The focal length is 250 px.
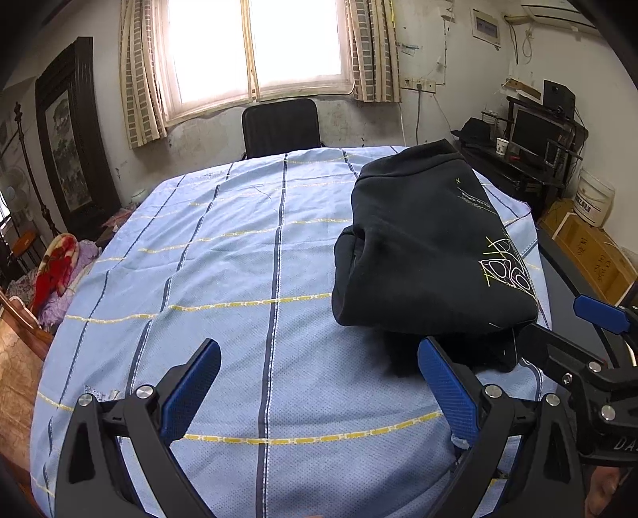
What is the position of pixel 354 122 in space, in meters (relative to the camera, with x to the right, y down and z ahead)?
(0.203, -0.878, 1.254)

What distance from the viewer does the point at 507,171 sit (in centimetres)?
90.5

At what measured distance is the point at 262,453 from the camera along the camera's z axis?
0.158 metres

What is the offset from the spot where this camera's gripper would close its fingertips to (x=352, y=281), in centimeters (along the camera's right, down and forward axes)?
(2.0, -2.8, 1.5)

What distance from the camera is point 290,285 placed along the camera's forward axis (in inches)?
11.55

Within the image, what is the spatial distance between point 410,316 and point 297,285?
0.573ft

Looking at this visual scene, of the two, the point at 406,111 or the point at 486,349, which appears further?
the point at 406,111

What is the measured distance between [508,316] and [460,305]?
4.4 cm

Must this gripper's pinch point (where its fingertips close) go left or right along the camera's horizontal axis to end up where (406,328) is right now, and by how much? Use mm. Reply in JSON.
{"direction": "right", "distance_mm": 53}

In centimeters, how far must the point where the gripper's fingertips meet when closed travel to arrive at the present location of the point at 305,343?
11.3

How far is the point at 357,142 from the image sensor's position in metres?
1.340

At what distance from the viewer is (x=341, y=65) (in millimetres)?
1021

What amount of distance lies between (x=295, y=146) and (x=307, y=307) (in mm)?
1251

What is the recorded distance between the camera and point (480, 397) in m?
0.066

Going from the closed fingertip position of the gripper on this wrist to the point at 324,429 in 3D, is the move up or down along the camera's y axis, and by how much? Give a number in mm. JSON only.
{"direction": "down", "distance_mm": 96}

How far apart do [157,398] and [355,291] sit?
0.381ft

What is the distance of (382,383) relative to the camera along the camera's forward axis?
19.8 centimetres

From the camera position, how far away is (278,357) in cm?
22.7

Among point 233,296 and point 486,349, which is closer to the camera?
point 486,349

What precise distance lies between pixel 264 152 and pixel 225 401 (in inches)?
53.18

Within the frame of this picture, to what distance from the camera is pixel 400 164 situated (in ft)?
0.919

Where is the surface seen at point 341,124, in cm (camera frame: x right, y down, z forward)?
(12.9, -86.6, 126.0)

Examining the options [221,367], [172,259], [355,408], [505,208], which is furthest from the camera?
[505,208]

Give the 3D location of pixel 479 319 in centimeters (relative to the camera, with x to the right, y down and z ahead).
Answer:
(10.1, 3.1, 13.0)

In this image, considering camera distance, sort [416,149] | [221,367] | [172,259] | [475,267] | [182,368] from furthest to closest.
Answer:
[172,259] > [416,149] > [221,367] > [475,267] > [182,368]

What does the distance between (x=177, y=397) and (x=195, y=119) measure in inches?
61.38

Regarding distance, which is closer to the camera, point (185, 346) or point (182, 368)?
point (182, 368)
